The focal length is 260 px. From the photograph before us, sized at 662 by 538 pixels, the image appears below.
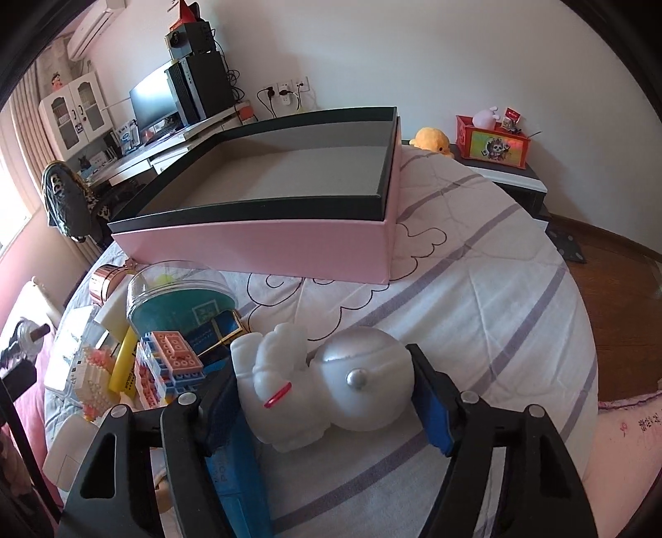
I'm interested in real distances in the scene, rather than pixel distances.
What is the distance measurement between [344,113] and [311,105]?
1.09m

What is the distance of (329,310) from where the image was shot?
0.483ft

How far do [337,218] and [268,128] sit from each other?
278 millimetres

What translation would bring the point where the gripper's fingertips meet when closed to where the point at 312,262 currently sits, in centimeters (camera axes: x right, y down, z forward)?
(-0.9, -4.9, 2.3)

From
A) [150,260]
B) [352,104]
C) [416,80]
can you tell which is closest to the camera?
[150,260]

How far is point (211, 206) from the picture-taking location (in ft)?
0.46

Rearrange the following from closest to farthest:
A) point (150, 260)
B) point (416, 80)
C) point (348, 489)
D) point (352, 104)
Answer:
point (348, 489), point (150, 260), point (416, 80), point (352, 104)

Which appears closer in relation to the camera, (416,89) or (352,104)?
(416,89)

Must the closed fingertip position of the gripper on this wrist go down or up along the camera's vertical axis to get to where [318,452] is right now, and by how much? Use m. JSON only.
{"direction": "down", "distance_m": 0.039}

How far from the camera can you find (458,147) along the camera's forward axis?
3.215 ft

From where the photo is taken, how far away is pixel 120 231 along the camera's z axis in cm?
19.2

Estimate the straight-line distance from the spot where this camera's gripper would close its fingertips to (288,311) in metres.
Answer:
0.04

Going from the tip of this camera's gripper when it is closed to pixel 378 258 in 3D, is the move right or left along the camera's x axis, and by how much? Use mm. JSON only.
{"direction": "right", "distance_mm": 27}

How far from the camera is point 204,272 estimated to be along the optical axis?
143mm

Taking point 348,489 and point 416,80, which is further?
point 416,80

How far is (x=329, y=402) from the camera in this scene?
0.09m

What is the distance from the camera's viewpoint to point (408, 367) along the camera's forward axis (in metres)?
0.09

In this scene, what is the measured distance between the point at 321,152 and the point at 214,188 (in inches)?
5.83

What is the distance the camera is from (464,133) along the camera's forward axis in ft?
2.76

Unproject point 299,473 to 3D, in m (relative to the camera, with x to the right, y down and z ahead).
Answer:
(-0.012, 0.084, 0.090)

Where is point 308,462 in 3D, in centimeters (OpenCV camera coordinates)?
(-0.8, 7.9, 9.3)

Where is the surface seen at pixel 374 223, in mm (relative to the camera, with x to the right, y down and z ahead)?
(24, -29, 120)

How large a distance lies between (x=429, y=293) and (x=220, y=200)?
0.797ft

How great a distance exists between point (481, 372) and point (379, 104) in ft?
4.29

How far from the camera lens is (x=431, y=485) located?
7.6 centimetres

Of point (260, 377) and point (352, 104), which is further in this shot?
point (352, 104)

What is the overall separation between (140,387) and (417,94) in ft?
4.47
